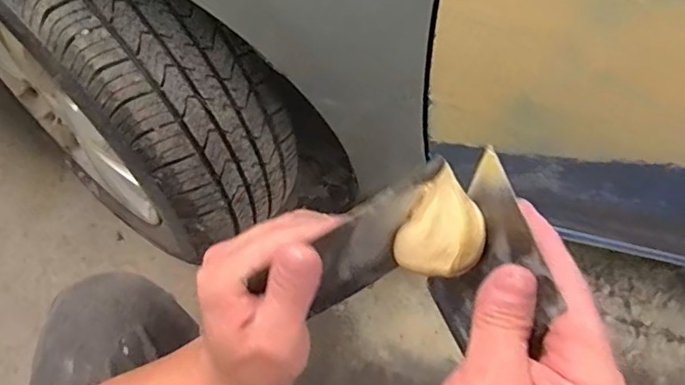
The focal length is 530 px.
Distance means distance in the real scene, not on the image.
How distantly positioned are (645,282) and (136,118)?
0.857 m

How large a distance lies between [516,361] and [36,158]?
40.62 inches

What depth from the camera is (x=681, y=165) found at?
0.479m

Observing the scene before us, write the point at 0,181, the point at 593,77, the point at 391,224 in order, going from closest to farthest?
the point at 391,224
the point at 593,77
the point at 0,181

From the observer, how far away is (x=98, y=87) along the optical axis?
17.49 inches

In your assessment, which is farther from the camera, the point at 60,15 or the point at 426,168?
the point at 60,15

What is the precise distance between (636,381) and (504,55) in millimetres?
694

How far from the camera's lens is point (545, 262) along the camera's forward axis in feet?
0.748

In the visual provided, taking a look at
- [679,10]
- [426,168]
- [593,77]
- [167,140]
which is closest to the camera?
[426,168]

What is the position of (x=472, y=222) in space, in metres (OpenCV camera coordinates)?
(0.057, 0.014, 0.254)

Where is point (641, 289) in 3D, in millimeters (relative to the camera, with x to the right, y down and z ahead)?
(476, 161, 936)

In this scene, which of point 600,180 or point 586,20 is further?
point 600,180

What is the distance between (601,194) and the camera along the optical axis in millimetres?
559

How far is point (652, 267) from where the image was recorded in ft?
3.125

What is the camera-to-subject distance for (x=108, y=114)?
462mm

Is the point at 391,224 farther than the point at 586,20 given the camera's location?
No

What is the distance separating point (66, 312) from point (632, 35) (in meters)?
0.443

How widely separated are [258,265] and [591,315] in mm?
139

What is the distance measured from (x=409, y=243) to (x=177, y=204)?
0.338 metres

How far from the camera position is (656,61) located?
37.9 cm

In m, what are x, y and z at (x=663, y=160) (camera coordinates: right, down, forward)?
(0.258, -0.025, 0.478)

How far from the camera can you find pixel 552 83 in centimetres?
42.1

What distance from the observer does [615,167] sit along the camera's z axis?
51.2 centimetres
